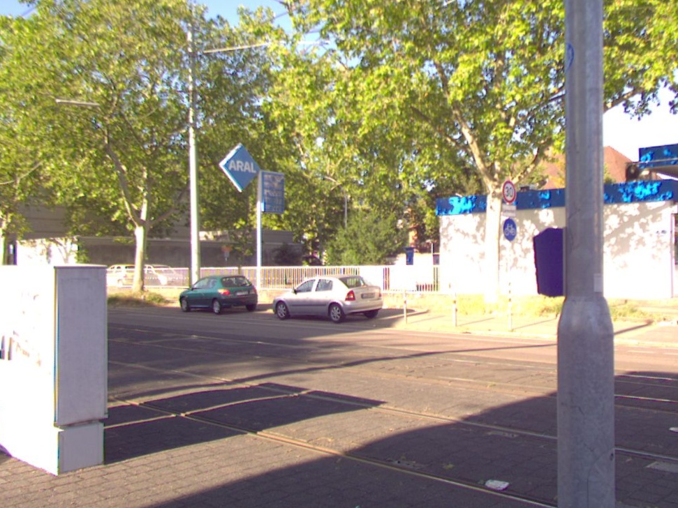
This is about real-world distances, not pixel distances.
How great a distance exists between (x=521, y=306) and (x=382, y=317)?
4665 mm

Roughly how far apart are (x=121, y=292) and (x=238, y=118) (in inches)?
494

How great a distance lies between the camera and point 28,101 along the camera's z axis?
1104 inches

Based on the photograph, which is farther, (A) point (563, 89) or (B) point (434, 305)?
(B) point (434, 305)

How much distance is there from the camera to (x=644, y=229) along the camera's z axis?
22493mm

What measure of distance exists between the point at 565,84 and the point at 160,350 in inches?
447

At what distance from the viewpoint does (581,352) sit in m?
12.2

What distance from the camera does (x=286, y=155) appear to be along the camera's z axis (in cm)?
3276

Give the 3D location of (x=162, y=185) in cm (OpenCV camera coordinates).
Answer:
(-935, -360, 3839)

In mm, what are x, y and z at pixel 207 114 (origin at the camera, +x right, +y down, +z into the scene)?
(-6519, -6817, 35812)

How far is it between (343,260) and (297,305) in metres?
10.8

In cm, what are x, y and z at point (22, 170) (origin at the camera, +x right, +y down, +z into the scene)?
(-1705, -442, 3953)

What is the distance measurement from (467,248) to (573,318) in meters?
9.53

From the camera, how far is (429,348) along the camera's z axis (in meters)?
12.5

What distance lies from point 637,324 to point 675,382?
10.1 metres

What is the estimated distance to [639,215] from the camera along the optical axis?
22650 mm

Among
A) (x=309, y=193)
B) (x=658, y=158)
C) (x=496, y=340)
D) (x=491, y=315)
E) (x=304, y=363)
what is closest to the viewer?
(x=304, y=363)

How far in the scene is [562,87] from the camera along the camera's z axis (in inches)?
72.6

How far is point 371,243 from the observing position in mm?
31299

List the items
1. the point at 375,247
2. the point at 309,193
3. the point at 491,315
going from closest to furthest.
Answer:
the point at 491,315, the point at 375,247, the point at 309,193

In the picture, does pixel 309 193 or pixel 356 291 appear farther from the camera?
pixel 309 193

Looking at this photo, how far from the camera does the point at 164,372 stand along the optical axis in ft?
32.0
